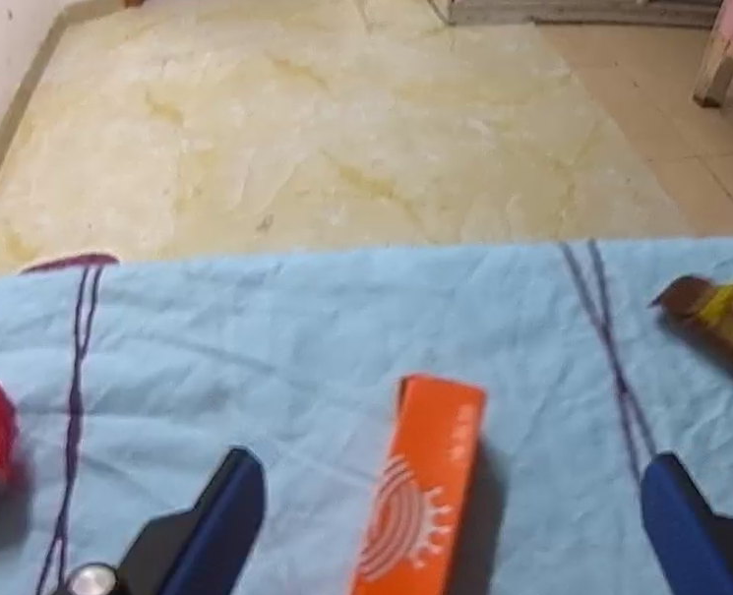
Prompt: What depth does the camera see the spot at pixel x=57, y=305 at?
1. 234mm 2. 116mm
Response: 1. 234mm

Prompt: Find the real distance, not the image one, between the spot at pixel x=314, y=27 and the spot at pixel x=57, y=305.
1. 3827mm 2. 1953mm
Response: 2. 1953mm

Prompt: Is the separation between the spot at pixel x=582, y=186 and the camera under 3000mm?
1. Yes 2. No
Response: 1. Yes

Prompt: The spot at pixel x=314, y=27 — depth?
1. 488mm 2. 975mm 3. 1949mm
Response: 3. 1949mm

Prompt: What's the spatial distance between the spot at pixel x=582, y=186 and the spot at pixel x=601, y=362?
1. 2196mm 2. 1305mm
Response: 2. 1305mm

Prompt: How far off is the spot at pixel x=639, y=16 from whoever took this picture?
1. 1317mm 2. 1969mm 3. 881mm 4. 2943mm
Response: 2. 1969mm

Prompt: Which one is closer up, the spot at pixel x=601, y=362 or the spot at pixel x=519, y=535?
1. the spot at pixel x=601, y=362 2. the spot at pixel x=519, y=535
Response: 2. the spot at pixel x=519, y=535

